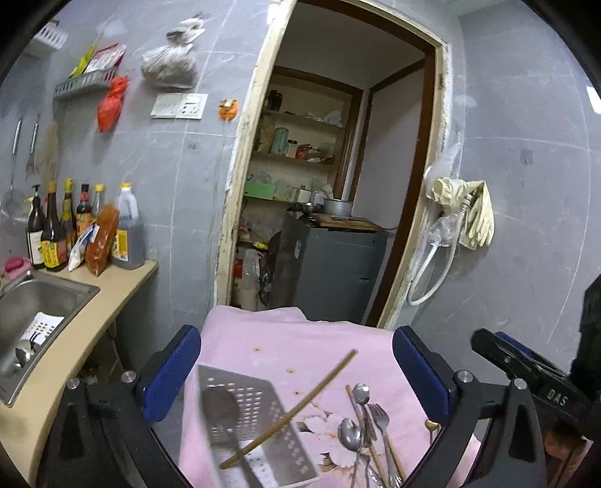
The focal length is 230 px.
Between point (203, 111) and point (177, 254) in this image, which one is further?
point (177, 254)

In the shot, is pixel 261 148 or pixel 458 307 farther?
pixel 261 148

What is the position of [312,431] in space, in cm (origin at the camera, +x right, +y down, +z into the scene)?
(2.3, 25.1, 27.4)

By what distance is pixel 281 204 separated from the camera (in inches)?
79.22

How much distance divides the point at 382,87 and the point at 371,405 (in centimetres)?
201.6

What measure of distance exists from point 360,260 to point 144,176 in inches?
43.25

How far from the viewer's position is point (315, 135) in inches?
74.04

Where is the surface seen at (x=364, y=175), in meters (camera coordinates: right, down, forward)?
(0.529, -0.677, 1.670)

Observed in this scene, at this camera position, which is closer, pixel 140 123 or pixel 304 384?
pixel 304 384

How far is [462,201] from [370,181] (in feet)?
3.279

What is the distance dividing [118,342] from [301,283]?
3.097ft

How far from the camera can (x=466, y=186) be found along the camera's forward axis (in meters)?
0.619

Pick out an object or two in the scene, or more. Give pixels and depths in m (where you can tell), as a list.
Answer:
- perforated steel holder (252,413): 0.202 m
- wooden chopstick (299,407)
- pink floral cloth (286,338): 0.459 m

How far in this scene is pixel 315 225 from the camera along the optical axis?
1.149 metres

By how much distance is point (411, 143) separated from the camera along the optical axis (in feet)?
3.586

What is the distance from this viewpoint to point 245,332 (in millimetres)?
442

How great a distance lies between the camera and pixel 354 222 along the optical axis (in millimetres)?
1273

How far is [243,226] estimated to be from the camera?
1.877 metres
